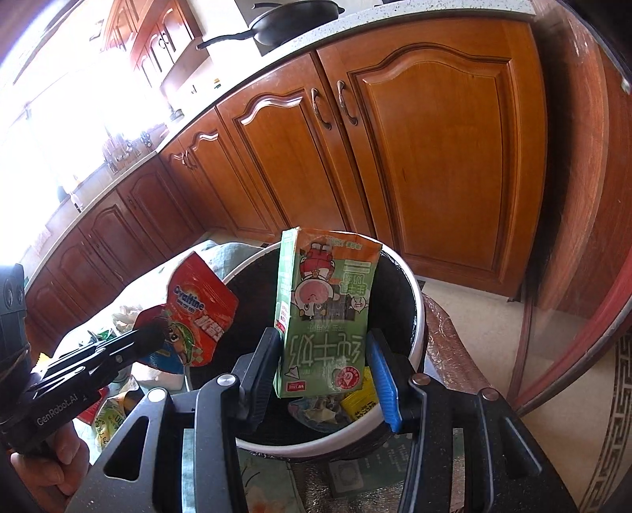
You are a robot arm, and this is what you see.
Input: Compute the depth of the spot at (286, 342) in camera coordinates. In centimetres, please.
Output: The camera is 10.2 centimetres from the spot at (286, 342).
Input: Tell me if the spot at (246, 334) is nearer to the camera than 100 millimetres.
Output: no
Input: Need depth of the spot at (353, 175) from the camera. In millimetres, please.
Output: It's about 553 millimetres away.
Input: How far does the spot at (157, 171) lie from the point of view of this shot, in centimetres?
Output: About 113.2 centimetres from the camera.
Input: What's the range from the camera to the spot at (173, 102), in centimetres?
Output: Looks like 141.0 centimetres.
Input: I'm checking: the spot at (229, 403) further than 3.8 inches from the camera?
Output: no
